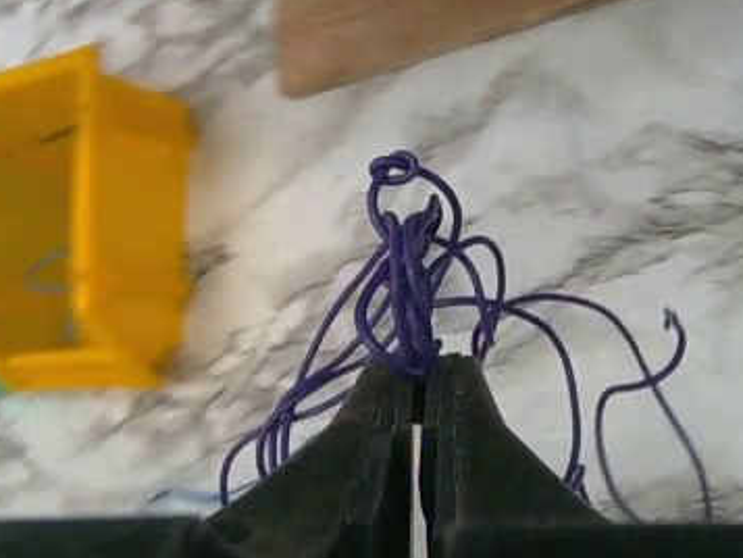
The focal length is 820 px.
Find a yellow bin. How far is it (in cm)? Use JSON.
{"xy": [23, 144], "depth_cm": 50.3}
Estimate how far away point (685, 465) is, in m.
0.341
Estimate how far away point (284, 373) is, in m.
0.440
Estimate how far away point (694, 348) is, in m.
0.346
